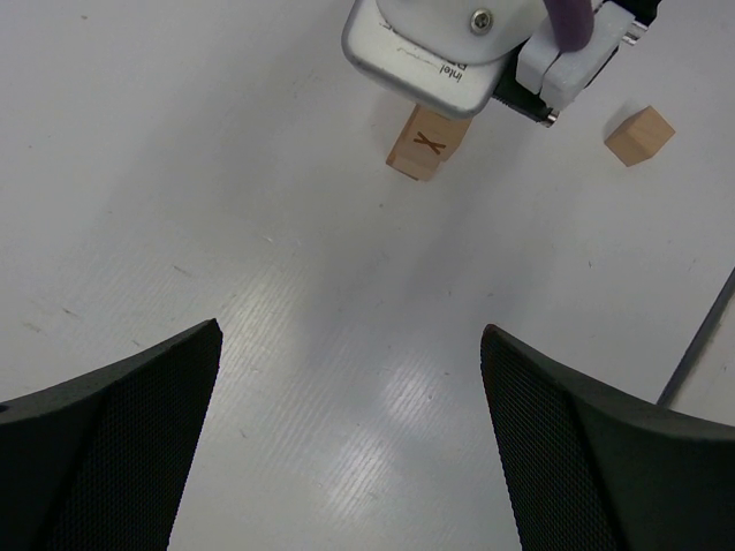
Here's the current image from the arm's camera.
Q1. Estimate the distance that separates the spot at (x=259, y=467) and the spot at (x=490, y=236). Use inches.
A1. ~10.0in.

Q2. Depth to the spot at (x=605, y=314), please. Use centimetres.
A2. ~37.0cm.

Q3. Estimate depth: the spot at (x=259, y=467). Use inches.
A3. ~13.4in.

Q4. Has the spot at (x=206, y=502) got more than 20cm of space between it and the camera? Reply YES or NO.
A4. YES.

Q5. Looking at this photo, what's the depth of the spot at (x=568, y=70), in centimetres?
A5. ~9.9cm.

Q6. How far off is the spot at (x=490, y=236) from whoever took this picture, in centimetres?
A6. ~36.4cm.

